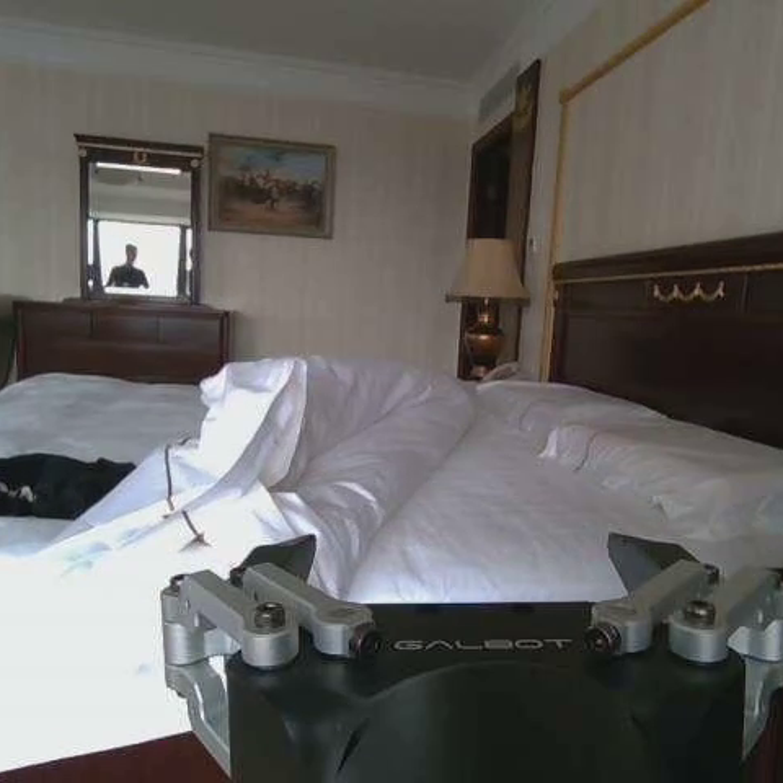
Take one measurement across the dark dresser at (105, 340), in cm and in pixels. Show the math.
Actual size: about 113.7 cm
Edge pixels: (17, 337), (227, 345)
Size in the image = sqrt((227 - 17)^2 + (345 - 337)^2) = 210 px
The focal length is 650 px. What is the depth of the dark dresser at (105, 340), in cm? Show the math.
Distance = focal length * actual size / size in the image = 650 * 113.7 / 210 = 351.9 cm
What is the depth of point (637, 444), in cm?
146.3
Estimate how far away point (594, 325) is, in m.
2.545
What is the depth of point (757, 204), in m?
1.739
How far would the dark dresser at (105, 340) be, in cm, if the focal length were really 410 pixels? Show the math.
Distance = focal length * actual size / size in the image = 410 * 113.7 / 210 = 222.0 cm
